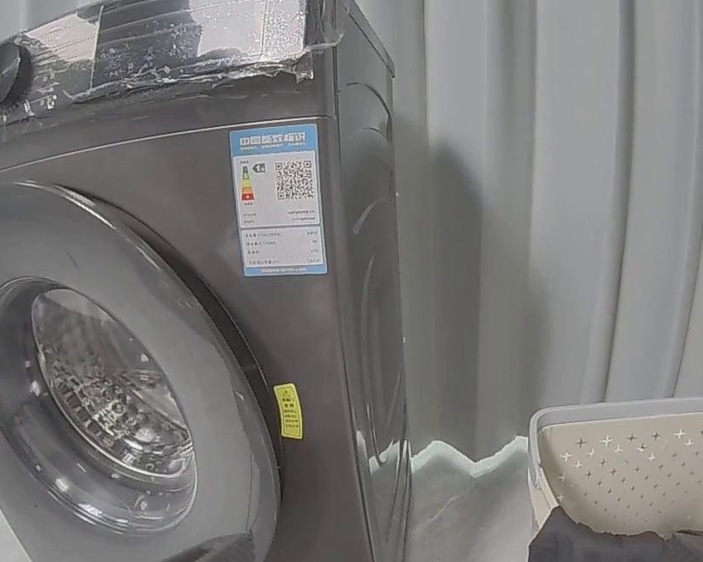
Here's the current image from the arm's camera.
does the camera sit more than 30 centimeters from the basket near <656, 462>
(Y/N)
Y.
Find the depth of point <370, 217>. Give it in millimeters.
482 millimeters.
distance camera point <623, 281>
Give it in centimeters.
85.7 centimeters.
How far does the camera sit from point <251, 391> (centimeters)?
35.4 centimeters.
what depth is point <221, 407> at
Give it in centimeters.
35.6 centimeters.
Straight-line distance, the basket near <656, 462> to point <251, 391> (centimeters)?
59.6 centimeters.
